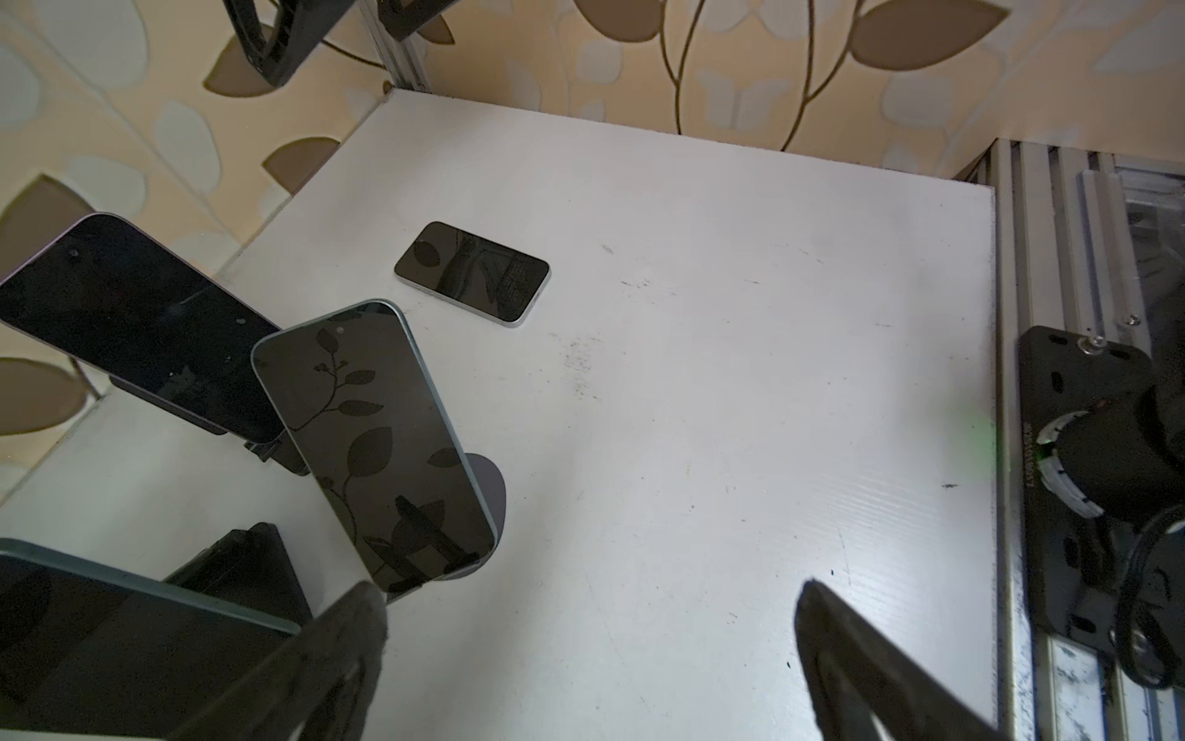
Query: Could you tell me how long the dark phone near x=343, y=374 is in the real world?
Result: Roughly 5.7in at its longest.
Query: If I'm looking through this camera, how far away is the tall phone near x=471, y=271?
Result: Estimated at 15.4in.
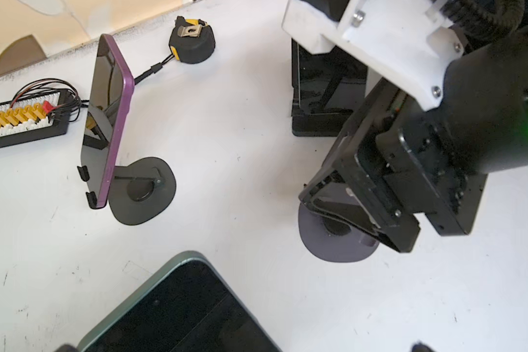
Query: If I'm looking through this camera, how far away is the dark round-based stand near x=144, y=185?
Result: Estimated at 15.3in.
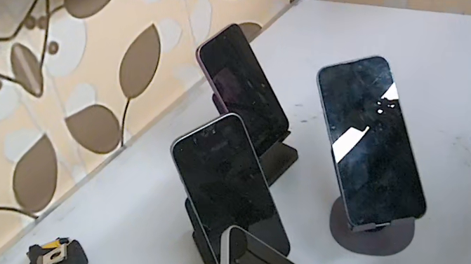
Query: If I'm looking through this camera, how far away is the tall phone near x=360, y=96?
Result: Estimated at 18.0in.
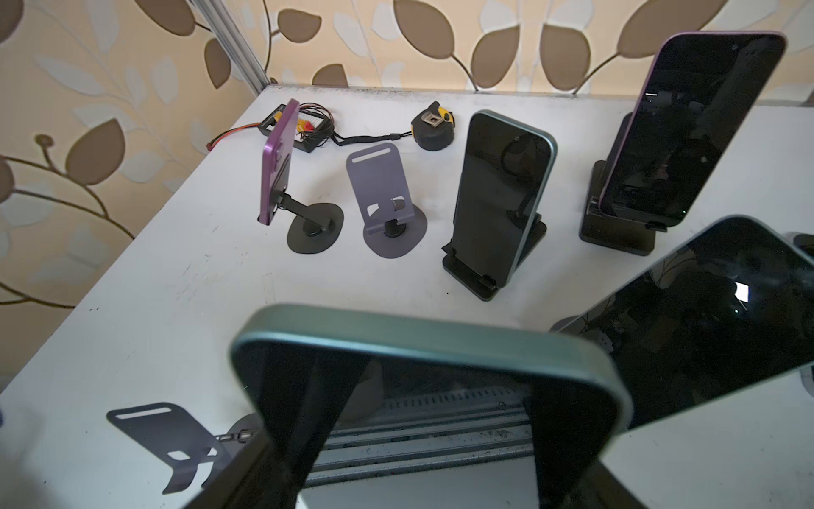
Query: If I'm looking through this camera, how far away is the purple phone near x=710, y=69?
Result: Estimated at 8.2in.
